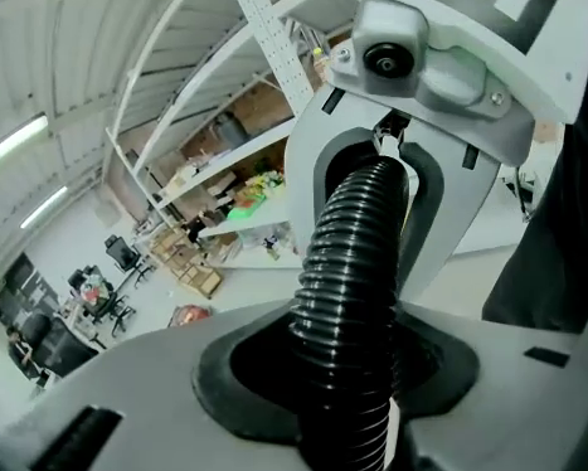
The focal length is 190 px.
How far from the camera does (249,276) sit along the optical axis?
1.968m

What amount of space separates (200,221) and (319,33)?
194.6cm

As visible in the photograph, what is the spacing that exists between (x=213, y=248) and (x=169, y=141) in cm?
115.2

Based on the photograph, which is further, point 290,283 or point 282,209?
point 290,283

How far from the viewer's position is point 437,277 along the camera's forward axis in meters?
0.925

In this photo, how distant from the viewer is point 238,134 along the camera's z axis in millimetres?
1013

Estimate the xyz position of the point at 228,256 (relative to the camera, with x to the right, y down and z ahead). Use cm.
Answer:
(-68.6, 22.3, 203.2)

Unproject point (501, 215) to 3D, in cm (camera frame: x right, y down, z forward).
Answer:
(117.9, -6.8, 69.9)

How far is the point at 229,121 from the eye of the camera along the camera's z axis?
974 mm

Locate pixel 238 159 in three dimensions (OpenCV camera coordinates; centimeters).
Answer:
(-30.6, -39.6, 97.4)

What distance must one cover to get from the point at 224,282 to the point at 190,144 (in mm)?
1594

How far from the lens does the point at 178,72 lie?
1.163 m

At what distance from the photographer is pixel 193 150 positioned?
2036mm

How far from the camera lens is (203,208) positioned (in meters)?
2.784

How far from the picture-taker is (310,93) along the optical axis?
608mm

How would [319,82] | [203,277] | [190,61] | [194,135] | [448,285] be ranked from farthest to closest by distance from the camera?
[203,277] → [194,135] → [190,61] → [448,285] → [319,82]

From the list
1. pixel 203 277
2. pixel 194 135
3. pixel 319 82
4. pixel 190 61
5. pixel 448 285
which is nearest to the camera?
pixel 319 82

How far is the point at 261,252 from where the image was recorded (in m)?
1.768

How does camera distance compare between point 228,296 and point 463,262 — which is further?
point 228,296

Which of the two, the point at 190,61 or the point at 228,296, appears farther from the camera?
the point at 228,296

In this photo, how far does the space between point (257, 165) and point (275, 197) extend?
11.82 inches

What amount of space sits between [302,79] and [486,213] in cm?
123.8

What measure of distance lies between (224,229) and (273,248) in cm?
42.0
